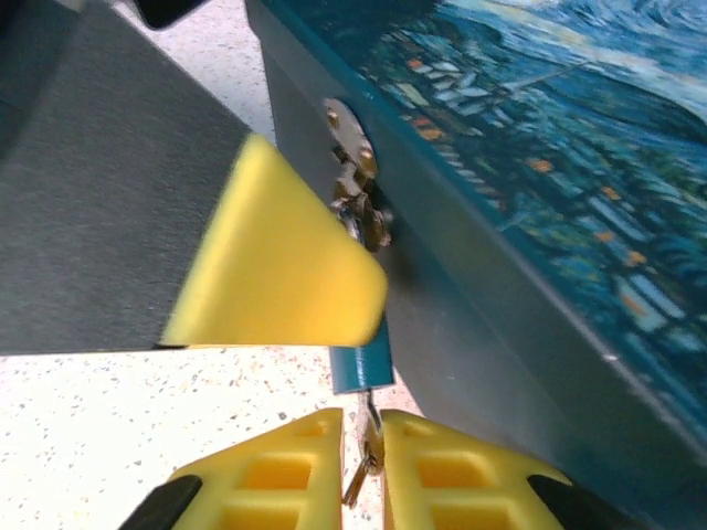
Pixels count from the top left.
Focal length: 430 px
Question: what depth is the spot at (30, 502) at
Answer: 19.5 centimeters

Question: Compute the depth of the spot at (128, 147) in camera coordinates.
Answer: 6.4 centimeters

Question: Depth estimate for the spot at (278, 267), please.
Answer: 7.0 centimeters

Question: Estimate the camera's range to the spot at (450, 438).
Answer: 7.5 centimeters

Question: Could you estimate how far the spot at (312, 265) is from the camera?
Answer: 7.3 centimeters

Question: the camera and the spot at (128, 73) less than 20 centimeters apart? True or false?
Answer: true

